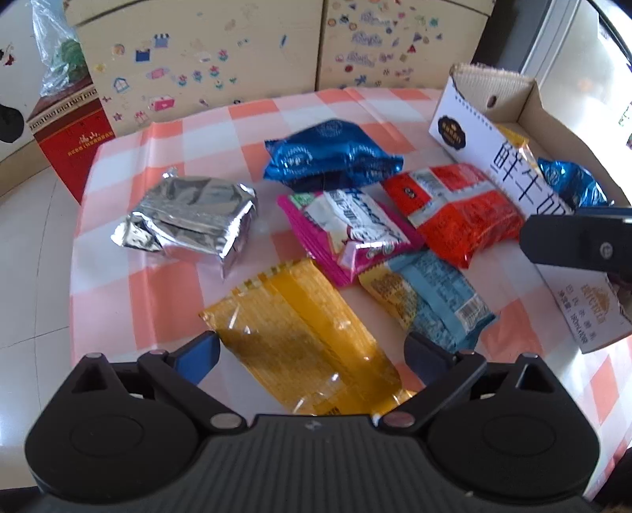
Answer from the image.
The actual distance between the blue foil bag near column 332, row 156 and the silver foil pack near column 190, row 221 is close to 10.0 cm.
Between the yellow-orange wrapper near column 308, row 347 and the silver foil pack near column 190, row 221, the one that comes first in depth is the yellow-orange wrapper.
The checked cloth near column 130, row 300 lies at a distance from the yellow-orange wrapper near column 308, row 347 of about 13.0 cm.
Out of the spot at pixel column 232, row 391 and the blue foil bag near column 332, row 156, closest to the camera is the spot at pixel column 232, row 391.
From where the picture was taken, the spot at pixel column 528, row 301 is about 18.9 cm away.
Measured from the camera, the checked cloth near column 130, row 300 is 17.1 cm away.
The range from the camera to the spot at pixel column 351, row 117 is 29.1 cm.
